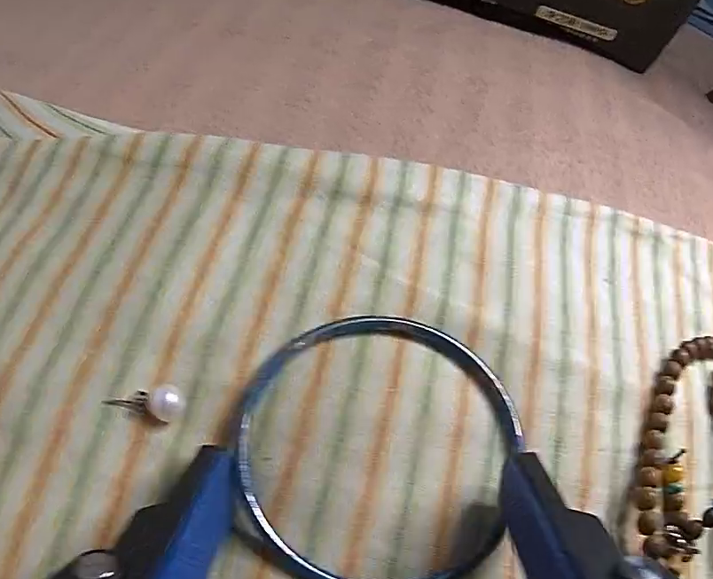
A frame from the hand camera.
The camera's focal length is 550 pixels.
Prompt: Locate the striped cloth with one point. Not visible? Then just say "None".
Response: (8,294)

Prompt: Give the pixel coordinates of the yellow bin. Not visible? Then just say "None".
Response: None

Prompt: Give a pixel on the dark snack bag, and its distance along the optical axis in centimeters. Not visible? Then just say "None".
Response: None

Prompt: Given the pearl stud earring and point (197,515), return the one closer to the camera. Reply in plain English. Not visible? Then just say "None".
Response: Of the two, the pearl stud earring and point (197,515), the one nearest the camera is point (197,515).

